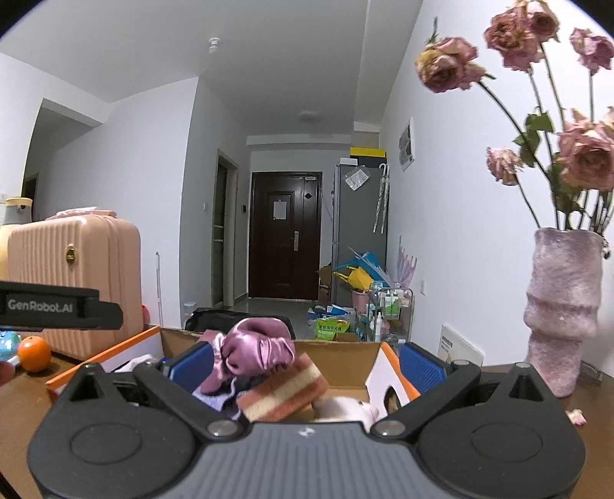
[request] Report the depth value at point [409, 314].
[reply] 1.84 meters
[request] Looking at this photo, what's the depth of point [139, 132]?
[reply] 2.41 meters
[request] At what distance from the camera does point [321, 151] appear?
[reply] 4.43 meters
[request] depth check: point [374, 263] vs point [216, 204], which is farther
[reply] point [216, 204]
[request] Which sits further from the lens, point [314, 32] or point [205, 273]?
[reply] point [205, 273]
